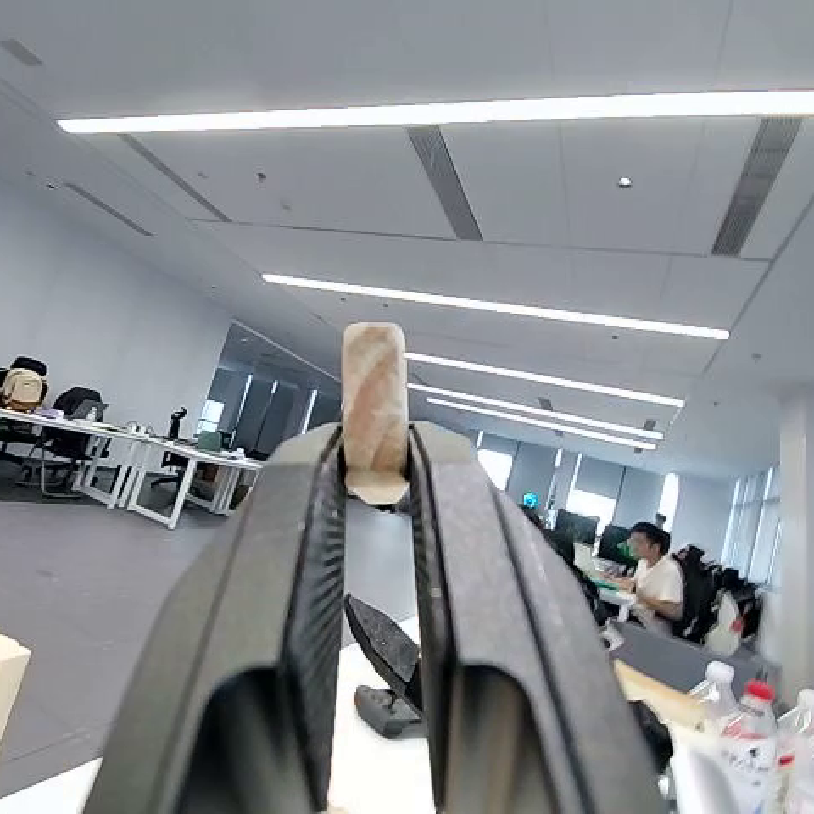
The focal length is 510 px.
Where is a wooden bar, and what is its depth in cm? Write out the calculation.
Position in the image: (377, 382)
Endpoints: (374, 323), (374, 506)
Size in pixels = 506 - 323 = 183 px
Real size: about 3.6 cm
Distance from the camera = focal length * real size / size in pixels = 510 * 3.6 / 183 = 10.0 cm
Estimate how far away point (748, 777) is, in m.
0.63
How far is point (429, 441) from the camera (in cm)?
8.6
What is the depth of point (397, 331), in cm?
10.2
